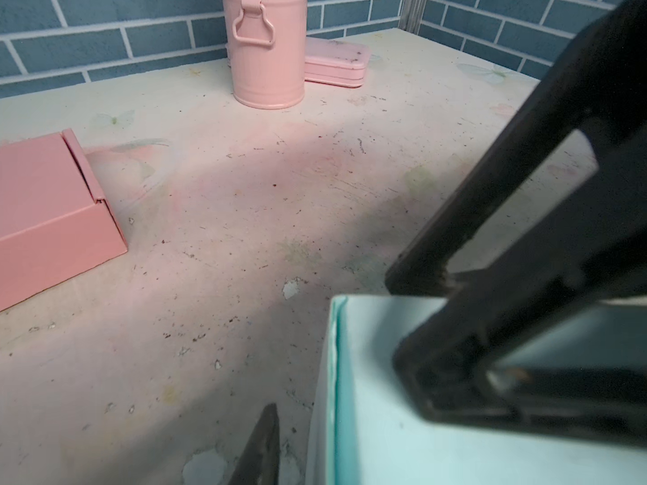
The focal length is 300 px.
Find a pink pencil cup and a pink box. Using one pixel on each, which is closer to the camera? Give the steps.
Pink pencil cup: pixel (264, 5), depth ≈ 29.7 cm
Pink box: pixel (3, 222), depth ≈ 17.1 cm
Comparison: 17.1 < 29.7
Closer: pink box
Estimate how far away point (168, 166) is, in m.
0.28
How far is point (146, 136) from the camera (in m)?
0.32
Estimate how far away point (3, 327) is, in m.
0.17
